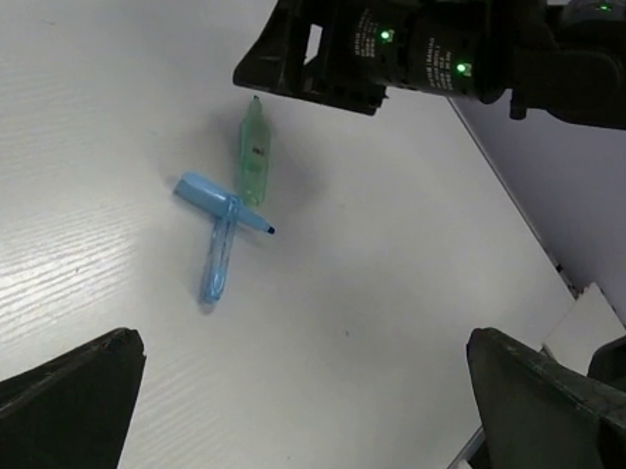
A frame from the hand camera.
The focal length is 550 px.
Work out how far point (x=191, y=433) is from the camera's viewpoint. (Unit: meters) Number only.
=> 0.336
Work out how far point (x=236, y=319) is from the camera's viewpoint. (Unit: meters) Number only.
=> 0.393
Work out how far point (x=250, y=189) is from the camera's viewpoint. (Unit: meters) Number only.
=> 0.451
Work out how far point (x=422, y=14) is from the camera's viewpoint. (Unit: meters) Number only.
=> 0.335
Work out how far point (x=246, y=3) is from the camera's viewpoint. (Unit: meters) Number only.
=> 0.569
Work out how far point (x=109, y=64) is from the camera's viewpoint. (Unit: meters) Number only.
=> 0.433
